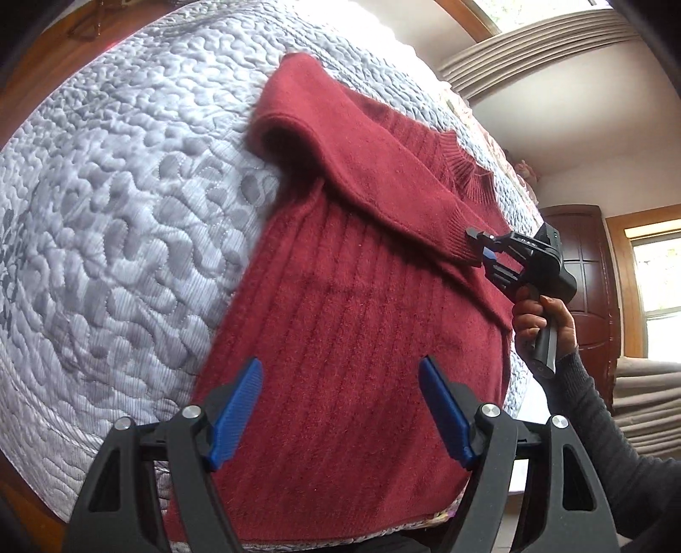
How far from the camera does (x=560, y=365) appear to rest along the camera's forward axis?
23.3cm

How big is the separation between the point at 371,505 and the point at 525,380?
507 mm

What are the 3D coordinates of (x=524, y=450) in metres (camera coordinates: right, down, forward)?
(0.063, 0.056, 0.060)

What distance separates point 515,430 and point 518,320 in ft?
0.89

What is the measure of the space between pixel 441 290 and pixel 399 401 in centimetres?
14.5

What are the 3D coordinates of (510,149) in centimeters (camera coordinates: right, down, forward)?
(133.3, -109.5, 151.6)

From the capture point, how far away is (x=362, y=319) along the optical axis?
0.816ft

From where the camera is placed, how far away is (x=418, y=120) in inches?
13.30

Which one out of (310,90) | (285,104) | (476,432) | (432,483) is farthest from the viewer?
(432,483)

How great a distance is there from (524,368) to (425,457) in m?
0.39

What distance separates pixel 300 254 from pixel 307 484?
21.9 cm

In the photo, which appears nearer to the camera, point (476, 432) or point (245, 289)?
point (476, 432)

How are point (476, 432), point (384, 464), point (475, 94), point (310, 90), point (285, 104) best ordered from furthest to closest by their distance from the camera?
point (475, 94) → point (384, 464) → point (310, 90) → point (285, 104) → point (476, 432)

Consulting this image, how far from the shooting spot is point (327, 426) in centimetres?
21.9

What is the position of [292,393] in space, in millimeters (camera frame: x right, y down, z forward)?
(-41, 87, 203)

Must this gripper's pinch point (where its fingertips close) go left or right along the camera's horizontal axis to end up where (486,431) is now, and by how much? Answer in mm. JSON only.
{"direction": "right", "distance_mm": 48}

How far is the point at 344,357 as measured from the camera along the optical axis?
0.24m

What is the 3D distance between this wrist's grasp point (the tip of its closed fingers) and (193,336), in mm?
100

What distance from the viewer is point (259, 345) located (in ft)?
0.59

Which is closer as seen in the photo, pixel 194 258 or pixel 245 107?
pixel 194 258

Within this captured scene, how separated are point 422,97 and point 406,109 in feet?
0.21

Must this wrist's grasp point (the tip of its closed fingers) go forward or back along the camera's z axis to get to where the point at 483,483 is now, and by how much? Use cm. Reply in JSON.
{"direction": "back", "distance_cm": 8.6}

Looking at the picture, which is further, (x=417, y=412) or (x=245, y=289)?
(x=417, y=412)

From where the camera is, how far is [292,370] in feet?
0.67

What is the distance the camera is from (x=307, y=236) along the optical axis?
215 mm

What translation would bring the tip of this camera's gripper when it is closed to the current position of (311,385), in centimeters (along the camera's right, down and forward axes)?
(-2.6, 4.8, 8.4)

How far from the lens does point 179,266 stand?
0.461 ft
